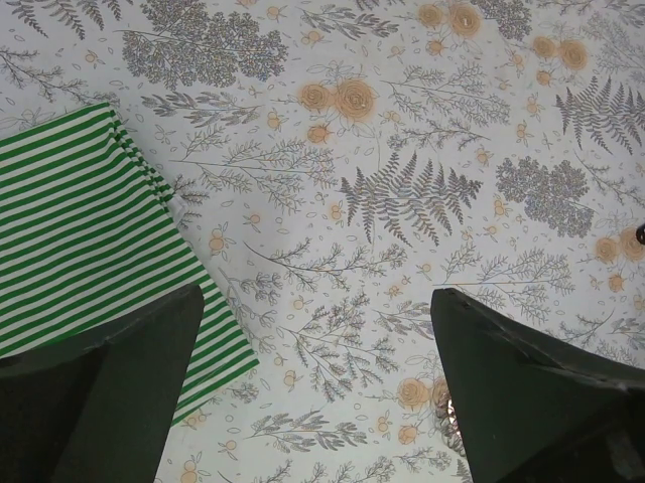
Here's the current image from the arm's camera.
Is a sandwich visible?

Nope

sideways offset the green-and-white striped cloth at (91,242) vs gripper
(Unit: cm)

Estimate: 19.2 cm left.

